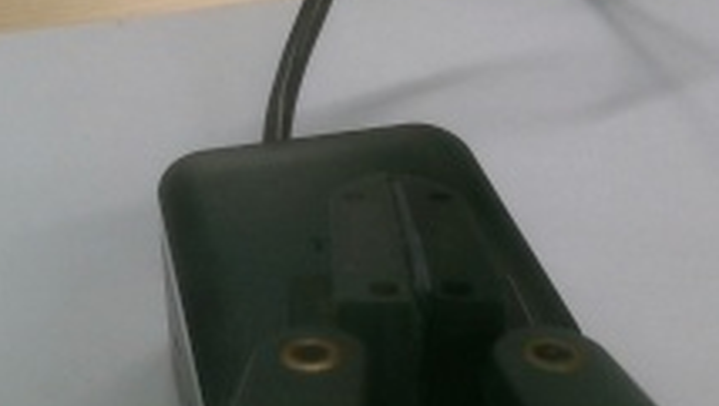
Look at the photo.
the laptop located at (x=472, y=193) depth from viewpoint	not in frame
